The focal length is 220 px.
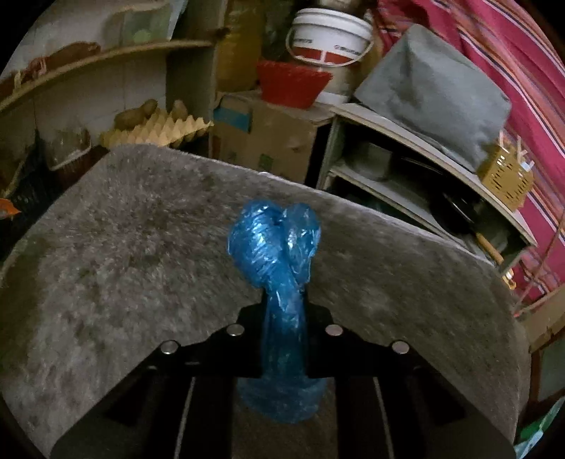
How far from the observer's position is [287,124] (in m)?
0.491

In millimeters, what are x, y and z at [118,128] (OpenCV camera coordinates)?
(-512, -323, 474)

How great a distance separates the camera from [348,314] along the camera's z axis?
17.2 centimetres

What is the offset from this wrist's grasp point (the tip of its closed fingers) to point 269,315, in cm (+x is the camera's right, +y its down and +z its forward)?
(-0.7, 0.1, -3.6)

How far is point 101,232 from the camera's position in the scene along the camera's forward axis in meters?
0.177

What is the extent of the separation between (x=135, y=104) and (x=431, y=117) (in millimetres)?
965

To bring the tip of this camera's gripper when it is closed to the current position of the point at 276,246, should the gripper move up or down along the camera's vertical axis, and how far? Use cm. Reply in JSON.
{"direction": "up", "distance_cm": 2.9}

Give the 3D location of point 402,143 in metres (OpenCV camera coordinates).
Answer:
(0.308, -0.230, 0.470)

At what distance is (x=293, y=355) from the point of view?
0.275 feet

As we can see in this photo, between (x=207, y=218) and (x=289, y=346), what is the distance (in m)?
0.165

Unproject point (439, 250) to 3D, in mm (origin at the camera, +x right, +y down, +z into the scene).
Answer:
(215, 25, 241)

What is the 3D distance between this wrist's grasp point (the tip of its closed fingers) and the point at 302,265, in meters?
0.031

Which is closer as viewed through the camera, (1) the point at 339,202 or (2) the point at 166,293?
(2) the point at 166,293

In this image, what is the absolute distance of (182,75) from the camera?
1.729 ft

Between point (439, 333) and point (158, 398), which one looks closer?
point (158, 398)

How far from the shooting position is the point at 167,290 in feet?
0.521

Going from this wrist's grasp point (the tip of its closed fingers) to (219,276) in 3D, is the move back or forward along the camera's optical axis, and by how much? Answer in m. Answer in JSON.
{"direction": "forward", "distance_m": 0.049}

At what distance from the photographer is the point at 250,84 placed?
67.2 centimetres

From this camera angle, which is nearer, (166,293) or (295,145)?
(166,293)

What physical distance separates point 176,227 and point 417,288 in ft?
0.866

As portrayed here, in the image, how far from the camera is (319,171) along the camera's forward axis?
0.672m

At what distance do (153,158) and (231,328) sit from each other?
29.9cm

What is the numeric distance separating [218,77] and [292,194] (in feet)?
1.797

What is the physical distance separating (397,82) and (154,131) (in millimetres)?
772

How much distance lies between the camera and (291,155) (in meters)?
0.521

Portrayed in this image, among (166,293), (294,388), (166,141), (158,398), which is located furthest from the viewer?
(166,141)

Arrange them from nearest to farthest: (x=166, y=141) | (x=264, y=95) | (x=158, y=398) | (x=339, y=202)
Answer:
1. (x=158, y=398)
2. (x=339, y=202)
3. (x=166, y=141)
4. (x=264, y=95)
